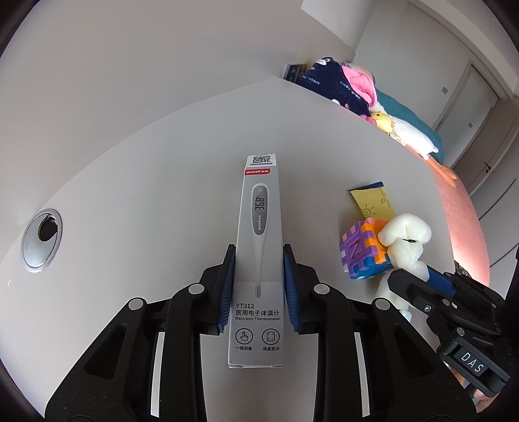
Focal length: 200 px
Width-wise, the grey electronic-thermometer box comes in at 2.5 cm.
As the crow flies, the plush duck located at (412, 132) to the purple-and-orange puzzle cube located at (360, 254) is 171.9 cm.
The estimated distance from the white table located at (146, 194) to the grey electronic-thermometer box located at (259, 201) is 10.1 cm.
